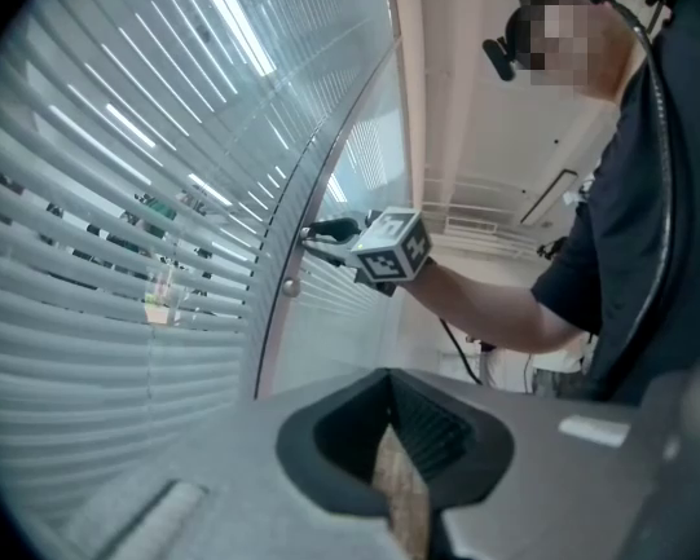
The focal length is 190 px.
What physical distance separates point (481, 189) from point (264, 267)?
3679 mm

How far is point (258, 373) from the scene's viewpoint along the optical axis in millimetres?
326

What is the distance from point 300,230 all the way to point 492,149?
3187 millimetres

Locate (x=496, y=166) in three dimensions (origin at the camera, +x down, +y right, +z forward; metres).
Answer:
(-1.752, 2.179, 2.207)

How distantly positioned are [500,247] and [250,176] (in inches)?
152.33

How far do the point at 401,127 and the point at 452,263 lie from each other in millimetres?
2924

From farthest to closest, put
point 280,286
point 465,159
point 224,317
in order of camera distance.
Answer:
point 465,159
point 280,286
point 224,317

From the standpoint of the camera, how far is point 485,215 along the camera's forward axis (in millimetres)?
3150

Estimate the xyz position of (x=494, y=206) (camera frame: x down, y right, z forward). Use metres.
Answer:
(-1.372, 2.642, 2.876)

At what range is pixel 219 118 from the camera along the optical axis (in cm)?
19.6

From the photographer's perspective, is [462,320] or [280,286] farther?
[280,286]

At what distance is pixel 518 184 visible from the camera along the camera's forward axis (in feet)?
7.453

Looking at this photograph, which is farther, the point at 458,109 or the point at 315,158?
the point at 458,109

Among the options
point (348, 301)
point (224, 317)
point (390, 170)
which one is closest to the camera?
point (224, 317)

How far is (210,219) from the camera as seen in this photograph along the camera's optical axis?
231 mm

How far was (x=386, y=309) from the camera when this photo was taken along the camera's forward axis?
4.858ft

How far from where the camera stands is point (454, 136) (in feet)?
6.847

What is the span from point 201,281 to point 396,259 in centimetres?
25.2

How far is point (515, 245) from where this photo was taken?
280.1cm

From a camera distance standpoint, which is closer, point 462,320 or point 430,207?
point 462,320

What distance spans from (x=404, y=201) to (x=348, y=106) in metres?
1.368

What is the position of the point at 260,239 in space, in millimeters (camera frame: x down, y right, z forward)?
(-65, -149, 312)

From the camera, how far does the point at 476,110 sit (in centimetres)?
163.5
